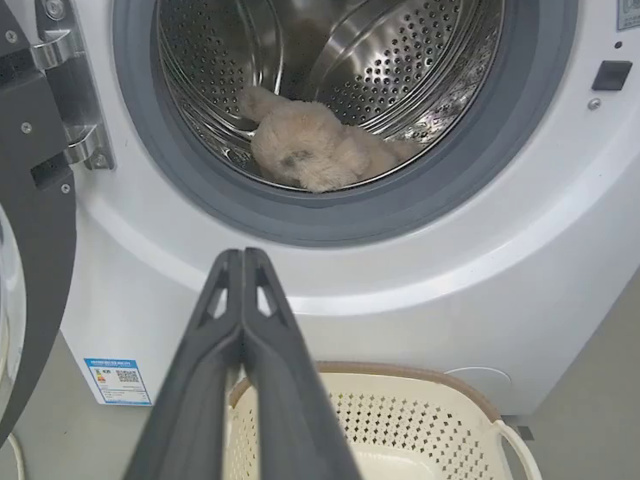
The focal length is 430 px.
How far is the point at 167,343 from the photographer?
48.7cm

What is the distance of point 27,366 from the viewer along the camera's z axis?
11.98 inches

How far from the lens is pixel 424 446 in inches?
22.22

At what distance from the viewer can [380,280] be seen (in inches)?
18.15

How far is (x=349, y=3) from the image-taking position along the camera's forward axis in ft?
1.98

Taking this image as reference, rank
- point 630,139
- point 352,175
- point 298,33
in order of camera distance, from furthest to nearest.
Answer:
1. point 298,33
2. point 352,175
3. point 630,139

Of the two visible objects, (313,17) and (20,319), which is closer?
(20,319)

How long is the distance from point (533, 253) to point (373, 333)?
17.9 cm

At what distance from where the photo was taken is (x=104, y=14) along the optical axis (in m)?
0.28

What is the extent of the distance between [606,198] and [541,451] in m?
0.40

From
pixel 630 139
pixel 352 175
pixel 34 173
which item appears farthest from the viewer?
pixel 352 175

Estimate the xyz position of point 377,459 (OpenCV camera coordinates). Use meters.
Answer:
(0.074, 0.291, 0.574)

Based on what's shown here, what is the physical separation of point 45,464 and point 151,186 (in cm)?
45.3

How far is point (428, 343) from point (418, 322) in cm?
3.9

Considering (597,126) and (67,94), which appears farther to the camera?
(597,126)

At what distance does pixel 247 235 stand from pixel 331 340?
6.49 inches

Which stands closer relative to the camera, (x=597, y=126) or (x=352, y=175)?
(x=597, y=126)

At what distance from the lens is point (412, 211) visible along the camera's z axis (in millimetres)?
408

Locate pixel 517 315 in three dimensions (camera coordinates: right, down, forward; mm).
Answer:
(205, 80, 478)

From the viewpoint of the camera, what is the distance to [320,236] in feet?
1.40

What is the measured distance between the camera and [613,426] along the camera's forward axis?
25.60 inches

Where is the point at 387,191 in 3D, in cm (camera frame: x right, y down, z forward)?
(6.7, -5.0, 45.2)

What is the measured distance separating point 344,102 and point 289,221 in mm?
294
